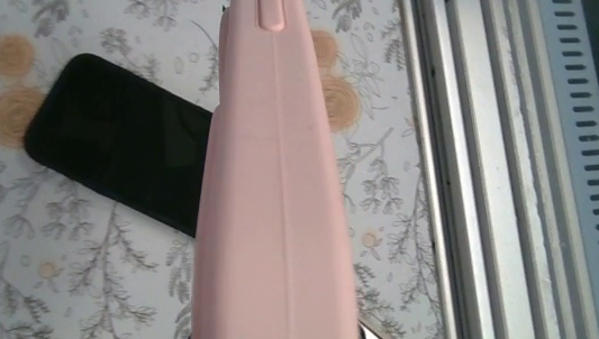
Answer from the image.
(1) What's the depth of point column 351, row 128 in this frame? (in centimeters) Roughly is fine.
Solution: 34
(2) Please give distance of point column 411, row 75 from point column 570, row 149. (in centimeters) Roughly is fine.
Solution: 13
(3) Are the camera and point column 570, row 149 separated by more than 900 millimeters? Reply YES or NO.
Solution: NO
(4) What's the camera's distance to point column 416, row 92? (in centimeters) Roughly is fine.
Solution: 36
